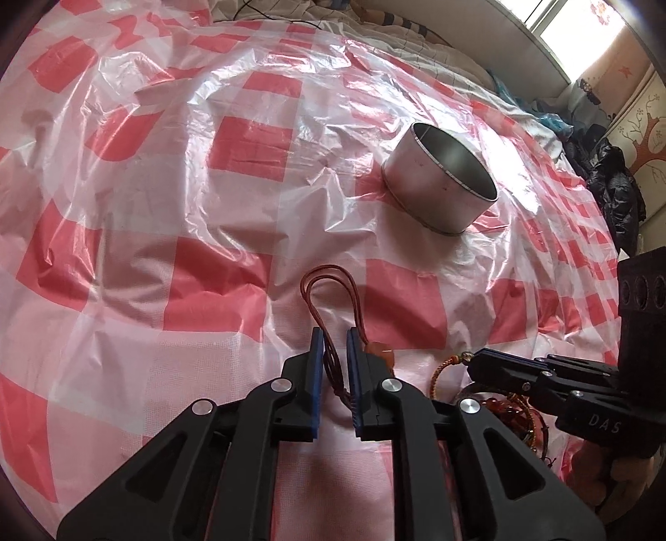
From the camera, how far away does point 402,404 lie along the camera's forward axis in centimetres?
6.6

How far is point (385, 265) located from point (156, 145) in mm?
176

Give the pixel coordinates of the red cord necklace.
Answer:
(329, 291)

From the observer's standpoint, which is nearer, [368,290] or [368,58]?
[368,290]

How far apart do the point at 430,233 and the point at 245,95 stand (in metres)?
0.199

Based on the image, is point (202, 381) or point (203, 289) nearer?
point (202, 381)

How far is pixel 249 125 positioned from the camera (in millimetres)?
166

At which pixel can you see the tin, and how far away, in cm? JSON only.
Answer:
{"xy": [441, 183], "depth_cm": 16.3}

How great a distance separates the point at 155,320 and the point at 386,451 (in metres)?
0.131

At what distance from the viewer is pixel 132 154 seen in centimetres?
12.5

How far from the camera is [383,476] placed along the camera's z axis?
0.091 meters

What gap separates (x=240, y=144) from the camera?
15.7 centimetres

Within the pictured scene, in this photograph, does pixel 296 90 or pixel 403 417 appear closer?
pixel 403 417

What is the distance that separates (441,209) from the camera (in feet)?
0.588

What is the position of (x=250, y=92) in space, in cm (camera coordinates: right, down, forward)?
(-7.3, -16.2, 18.3)

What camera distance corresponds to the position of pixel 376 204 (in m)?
0.186

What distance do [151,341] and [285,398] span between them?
0.238 feet

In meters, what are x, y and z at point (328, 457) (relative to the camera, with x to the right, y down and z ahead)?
(-0.001, 0.081, 0.090)

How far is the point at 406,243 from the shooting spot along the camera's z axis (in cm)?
17.6
